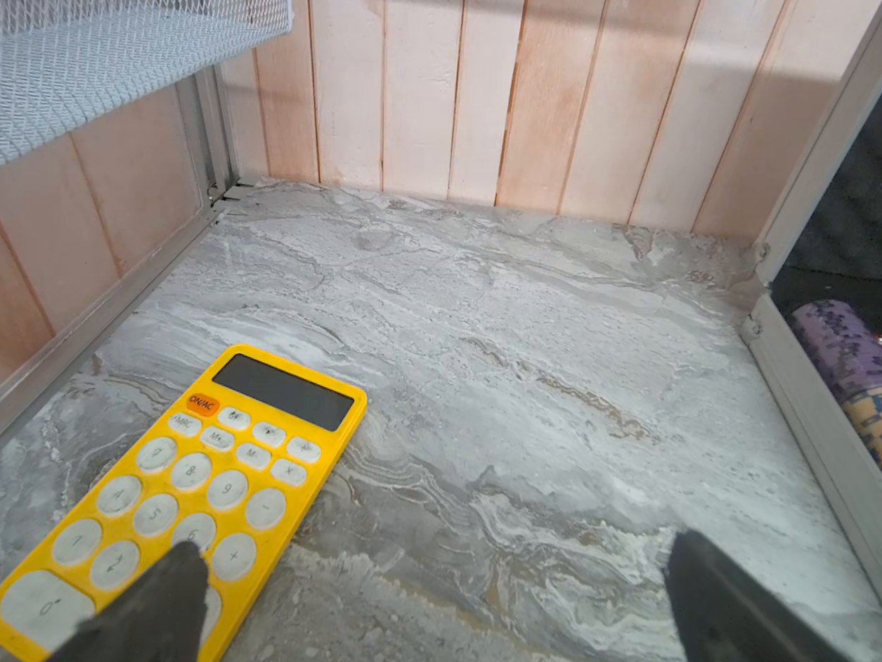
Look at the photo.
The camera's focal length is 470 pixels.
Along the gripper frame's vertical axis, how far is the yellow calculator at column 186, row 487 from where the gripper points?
2.9 in down.
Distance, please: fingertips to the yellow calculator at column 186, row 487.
6.0 in.
